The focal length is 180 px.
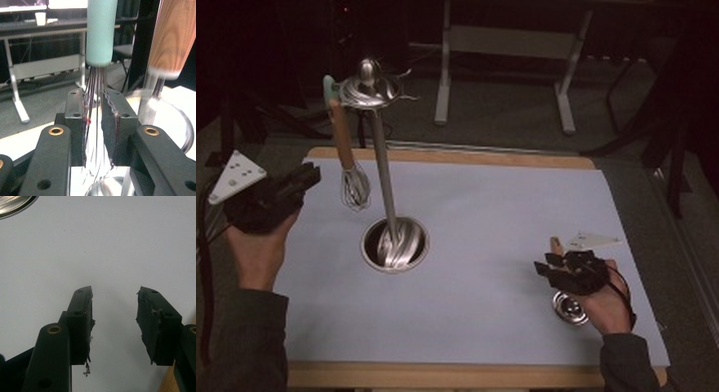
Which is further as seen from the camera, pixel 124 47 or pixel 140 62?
pixel 124 47

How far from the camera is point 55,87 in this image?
203.0 cm

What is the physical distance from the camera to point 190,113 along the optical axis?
588mm

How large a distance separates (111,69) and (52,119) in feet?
4.580

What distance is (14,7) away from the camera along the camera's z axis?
1.274m

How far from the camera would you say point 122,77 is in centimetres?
241.4

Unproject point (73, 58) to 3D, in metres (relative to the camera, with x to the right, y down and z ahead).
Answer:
(-0.257, -0.403, 1.789)

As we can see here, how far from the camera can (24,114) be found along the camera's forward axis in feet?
4.873

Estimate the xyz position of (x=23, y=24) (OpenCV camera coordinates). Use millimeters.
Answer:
(-551, -546, 1248)

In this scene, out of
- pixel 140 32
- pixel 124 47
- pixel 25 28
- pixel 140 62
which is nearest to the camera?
pixel 25 28

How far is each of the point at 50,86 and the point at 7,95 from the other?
48.8cm

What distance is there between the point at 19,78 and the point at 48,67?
299 millimetres

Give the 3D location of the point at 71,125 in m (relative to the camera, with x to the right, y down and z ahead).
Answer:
(-0.012, 0.012, 0.077)

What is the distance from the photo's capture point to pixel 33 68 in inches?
63.46

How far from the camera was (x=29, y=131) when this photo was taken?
1.569ft

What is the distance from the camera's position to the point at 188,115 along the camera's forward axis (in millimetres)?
581

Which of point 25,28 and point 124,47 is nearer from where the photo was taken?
point 25,28

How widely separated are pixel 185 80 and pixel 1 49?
1711 mm

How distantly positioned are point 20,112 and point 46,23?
2.596ft

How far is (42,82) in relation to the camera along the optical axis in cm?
214.3

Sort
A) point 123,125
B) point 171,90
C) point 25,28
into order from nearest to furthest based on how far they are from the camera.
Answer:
1. point 123,125
2. point 171,90
3. point 25,28

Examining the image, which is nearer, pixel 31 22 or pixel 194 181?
pixel 194 181

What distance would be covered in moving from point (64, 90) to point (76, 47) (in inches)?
20.50
